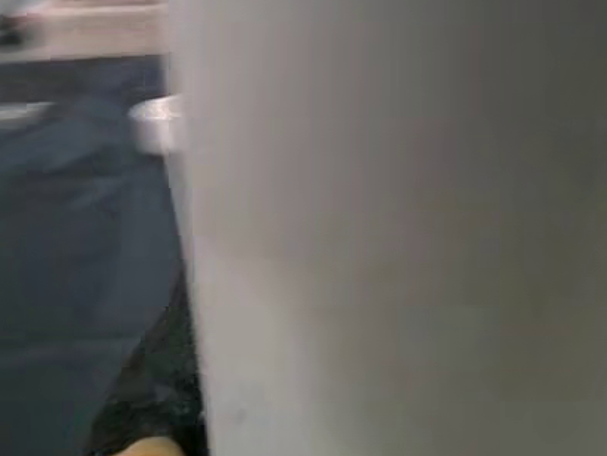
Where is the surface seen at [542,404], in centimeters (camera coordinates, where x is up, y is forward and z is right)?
(-1.7, 5.7, 2.2)

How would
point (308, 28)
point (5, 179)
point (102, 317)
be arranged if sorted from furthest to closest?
point (5, 179) > point (102, 317) > point (308, 28)

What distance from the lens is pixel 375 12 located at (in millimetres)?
43

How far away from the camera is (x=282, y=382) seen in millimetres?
62

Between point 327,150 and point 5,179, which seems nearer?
point 327,150

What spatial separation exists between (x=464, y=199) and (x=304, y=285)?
0.055 feet

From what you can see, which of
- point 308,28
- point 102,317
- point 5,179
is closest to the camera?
point 308,28

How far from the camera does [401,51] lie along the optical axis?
44 millimetres

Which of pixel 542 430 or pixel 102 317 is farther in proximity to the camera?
pixel 102 317

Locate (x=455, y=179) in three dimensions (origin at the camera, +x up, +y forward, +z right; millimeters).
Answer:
(4, 47, 12)

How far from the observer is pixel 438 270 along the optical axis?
0.168 ft

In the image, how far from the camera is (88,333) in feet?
1.047

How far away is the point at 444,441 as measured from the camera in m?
0.062

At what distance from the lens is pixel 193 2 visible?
5.0 centimetres

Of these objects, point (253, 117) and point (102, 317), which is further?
point (102, 317)

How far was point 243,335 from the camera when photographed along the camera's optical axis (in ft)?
0.206

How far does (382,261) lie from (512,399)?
1.9 cm

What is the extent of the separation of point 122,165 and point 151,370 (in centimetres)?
42.9

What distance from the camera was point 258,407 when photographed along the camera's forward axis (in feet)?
0.213

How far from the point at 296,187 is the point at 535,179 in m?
0.019

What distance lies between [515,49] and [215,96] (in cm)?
2.5

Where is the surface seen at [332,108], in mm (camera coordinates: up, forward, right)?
(10, 47, 2)
